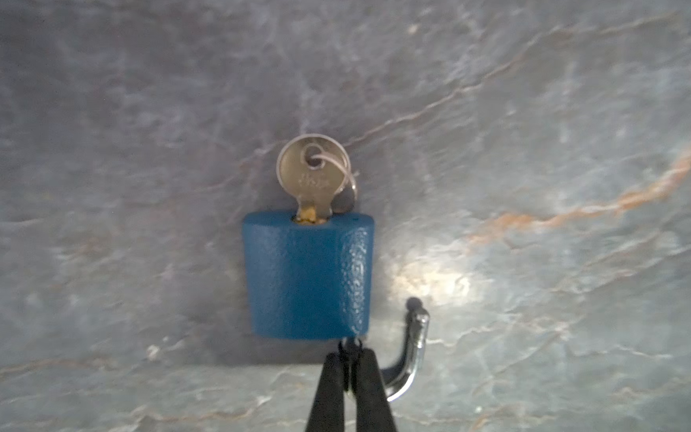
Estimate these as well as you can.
Input: For the log: distance between the silver key near (312, 176) and the small blue padlock near (304, 279), in centimeters? Number only.
Output: 2.8
Input: Can you tell how far the small blue padlock near (304, 279) is from the camera, in centimeters? Number only.
Output: 7.7
Input: What's the distance between the spot at (237, 356) and the spot at (94, 119), in centimeters? Number only.
Output: 8.2
Input: Can you tell how far the spot at (165, 181) is from the camera, in centimeters? Number only.
Output: 7.8
Input: depth of the spot at (94, 119)
Give it in centimeters. Number only.
Output: 7.2
